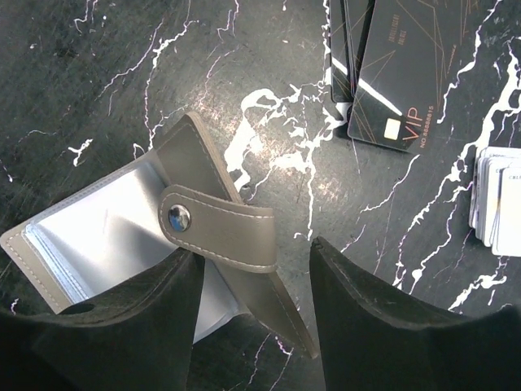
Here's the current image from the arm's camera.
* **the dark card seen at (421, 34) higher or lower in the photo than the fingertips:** Higher
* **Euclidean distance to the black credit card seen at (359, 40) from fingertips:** 13.4 cm
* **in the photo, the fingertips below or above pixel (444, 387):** Above
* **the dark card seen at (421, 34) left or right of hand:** Right
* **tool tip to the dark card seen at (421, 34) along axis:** 12.0 cm
